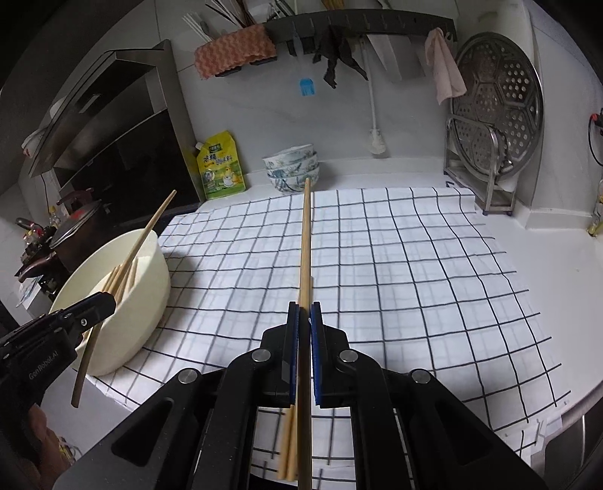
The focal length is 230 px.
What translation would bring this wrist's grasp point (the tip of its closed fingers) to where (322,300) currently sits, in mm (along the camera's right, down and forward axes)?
(22, 14, 135)

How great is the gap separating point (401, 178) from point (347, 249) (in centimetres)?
30.1

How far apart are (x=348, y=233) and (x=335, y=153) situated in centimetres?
27.8

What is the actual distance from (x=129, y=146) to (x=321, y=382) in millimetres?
745

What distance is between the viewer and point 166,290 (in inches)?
11.58

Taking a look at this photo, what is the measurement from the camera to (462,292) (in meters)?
0.23

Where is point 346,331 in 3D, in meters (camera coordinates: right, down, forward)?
(0.045, 0.076, 0.227)

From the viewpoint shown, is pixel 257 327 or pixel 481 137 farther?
pixel 481 137

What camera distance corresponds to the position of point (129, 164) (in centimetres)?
51.2

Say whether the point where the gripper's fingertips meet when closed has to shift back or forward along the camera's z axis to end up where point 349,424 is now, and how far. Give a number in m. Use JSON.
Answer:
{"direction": "forward", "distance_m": 0.023}

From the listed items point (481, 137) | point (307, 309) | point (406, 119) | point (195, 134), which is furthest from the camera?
point (195, 134)

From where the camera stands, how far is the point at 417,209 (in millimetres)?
370

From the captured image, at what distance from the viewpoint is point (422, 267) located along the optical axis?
27.3 cm

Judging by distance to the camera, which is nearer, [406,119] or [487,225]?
[487,225]

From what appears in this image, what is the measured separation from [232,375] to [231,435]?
24 millimetres

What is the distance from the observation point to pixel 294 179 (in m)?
0.45

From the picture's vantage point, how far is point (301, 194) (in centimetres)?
44.5

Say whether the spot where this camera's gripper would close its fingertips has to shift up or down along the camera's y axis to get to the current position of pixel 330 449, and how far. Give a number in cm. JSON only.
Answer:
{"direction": "down", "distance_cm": 11.7}

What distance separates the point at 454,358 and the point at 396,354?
61 mm

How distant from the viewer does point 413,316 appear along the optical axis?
0.22 metres

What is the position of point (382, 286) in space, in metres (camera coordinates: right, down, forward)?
(0.095, 0.035, 0.264)

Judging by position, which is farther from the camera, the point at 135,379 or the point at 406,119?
the point at 406,119

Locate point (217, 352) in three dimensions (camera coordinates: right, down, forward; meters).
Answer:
(-0.094, 0.105, 0.230)

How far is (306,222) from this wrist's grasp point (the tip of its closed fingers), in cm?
7.7

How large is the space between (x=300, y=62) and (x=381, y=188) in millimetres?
352

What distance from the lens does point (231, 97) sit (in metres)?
0.46

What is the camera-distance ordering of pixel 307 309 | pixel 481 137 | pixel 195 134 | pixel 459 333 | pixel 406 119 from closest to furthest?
1. pixel 307 309
2. pixel 459 333
3. pixel 481 137
4. pixel 406 119
5. pixel 195 134
